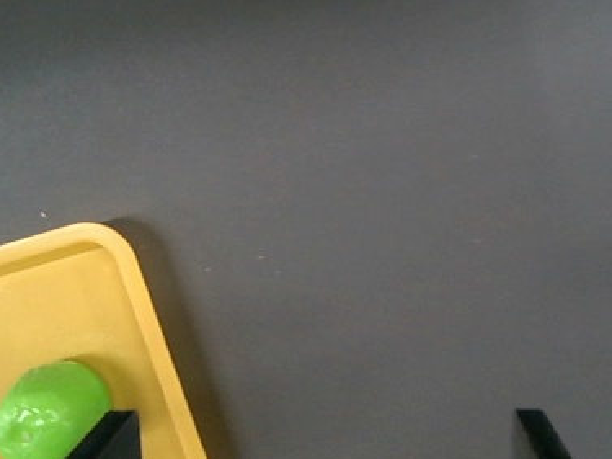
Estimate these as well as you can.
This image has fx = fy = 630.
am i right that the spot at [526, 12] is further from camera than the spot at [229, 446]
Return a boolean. False
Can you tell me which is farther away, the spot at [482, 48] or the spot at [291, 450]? The spot at [291, 450]
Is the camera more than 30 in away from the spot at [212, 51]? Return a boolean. False
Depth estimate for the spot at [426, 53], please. 18 in
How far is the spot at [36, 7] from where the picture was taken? 19 in
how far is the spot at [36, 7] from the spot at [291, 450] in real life 15 in
